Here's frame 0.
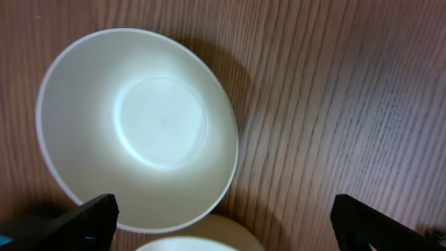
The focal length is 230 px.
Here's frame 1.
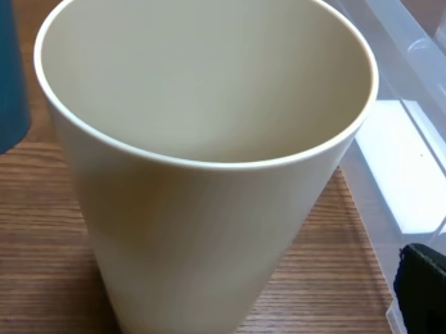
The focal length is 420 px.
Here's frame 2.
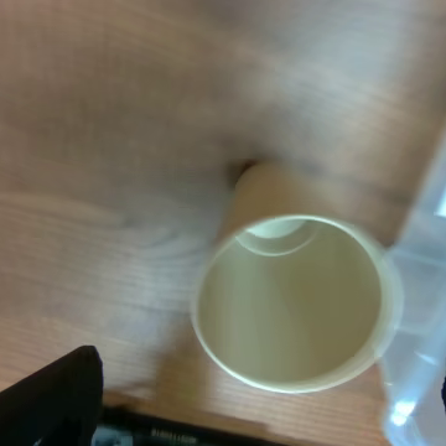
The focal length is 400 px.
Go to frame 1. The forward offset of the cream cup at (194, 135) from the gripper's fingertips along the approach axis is 8.9 centimetres.
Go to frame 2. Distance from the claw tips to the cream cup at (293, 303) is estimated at 16.2 centimetres.
